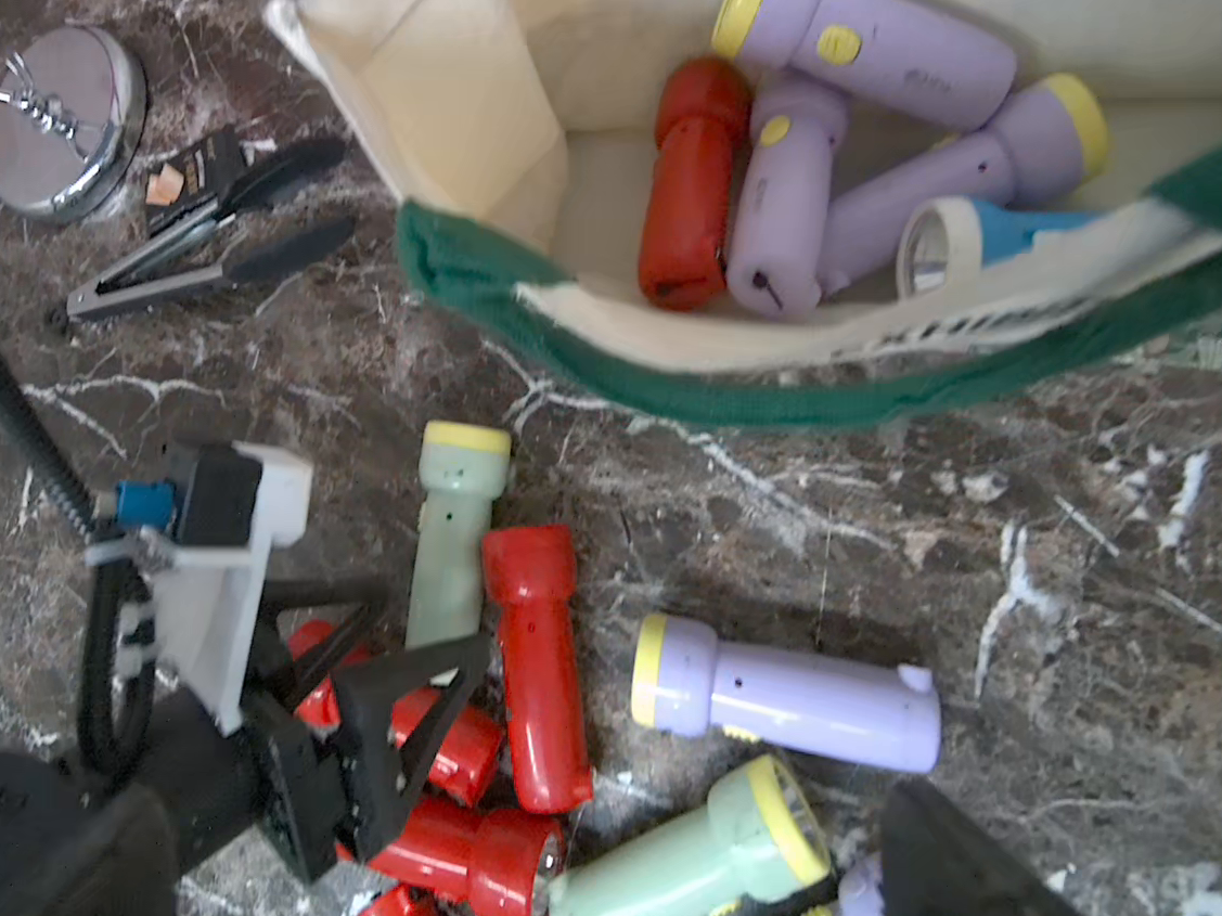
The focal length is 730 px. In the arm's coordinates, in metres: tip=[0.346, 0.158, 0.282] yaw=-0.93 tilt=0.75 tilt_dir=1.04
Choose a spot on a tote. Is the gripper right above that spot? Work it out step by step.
Tote: at (444, 50)
Going straight down, the gripper lands at: (713, 665)
Error right in the picture ≈ -0.061 m
Error up in the picture ≈ 0.185 m
Picture right, in the arm's axes = (cos(yaw), sin(yaw)) = (cos(-0.93), sin(-0.93)) = (0.598, -0.802)
Picture up, in the arm's axes = (-sin(yaw), cos(yaw)) = (0.802, 0.598)
Move = error right * picture right + error up * picture up = -0.061 * (0.598, -0.802) + 0.185 * (0.802, 0.598) = (0.112, 0.160) m
New position = tip + move = (0.346, 0.158) + (0.112, 0.160) = (0.458, 0.318) m
Distance to move = sqrt(0.112^2 + 0.160^2) = 0.195 m
Lined up (within 0.02 m)? 0.195 >= 0.02, so no
